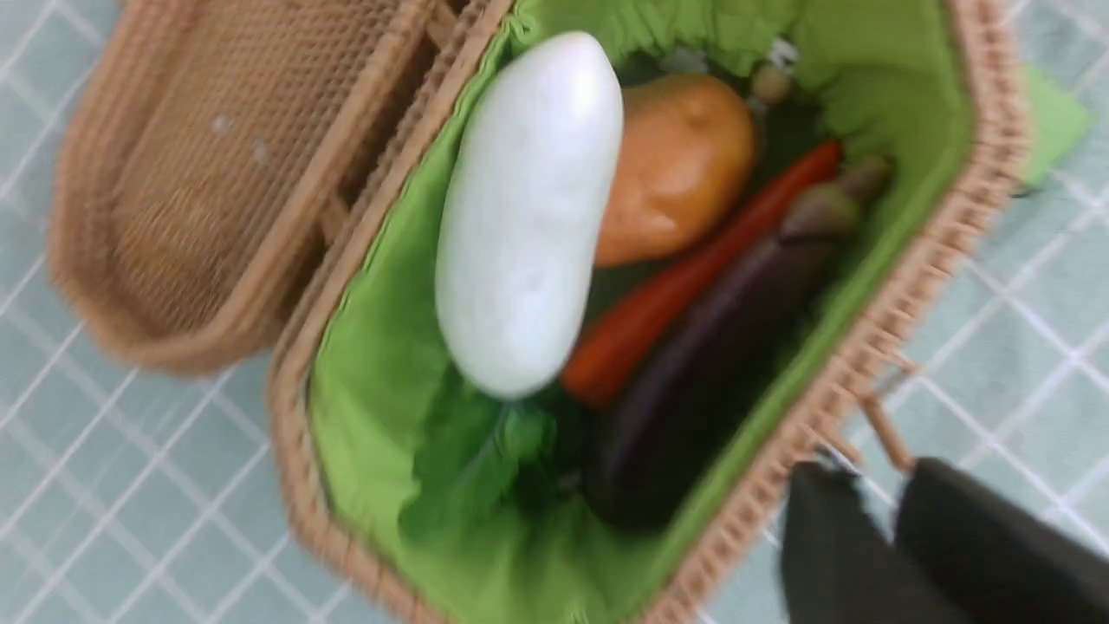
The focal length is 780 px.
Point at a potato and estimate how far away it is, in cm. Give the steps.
Pixel: (681, 165)
Edges: (667, 255), (697, 74)
Span in the image = √((697 - 667)² + (255 - 74)²) = 183 px
True span ≈ 6.8 cm
Distance = focal length · true span / span in the image = 780 · 6.8 / 183 = 29.0 cm
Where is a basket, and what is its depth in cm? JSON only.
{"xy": [867, 347], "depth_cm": 22.8}
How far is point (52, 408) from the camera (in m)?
0.423
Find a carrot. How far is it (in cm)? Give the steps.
Pixel: (694, 278)
Edges: (570, 391), (814, 148)
Span in the image = √((814 - 570)² + (391 - 148)²) = 344 px
True span ≈ 13.6 cm
Distance = focal length · true span / span in the image = 780 · 13.6 / 344 = 30.8 cm
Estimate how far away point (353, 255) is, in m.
0.249
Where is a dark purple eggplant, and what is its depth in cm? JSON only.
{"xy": [711, 373], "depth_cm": 28.3}
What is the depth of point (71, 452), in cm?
42.2
